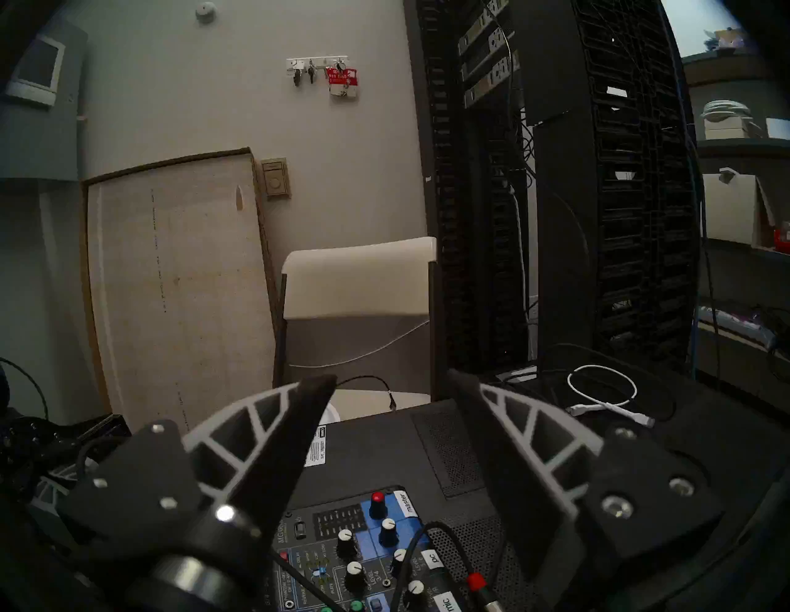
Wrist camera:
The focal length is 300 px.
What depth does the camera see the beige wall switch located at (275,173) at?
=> 1.004 m
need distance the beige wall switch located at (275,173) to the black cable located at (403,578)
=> 1.121 m
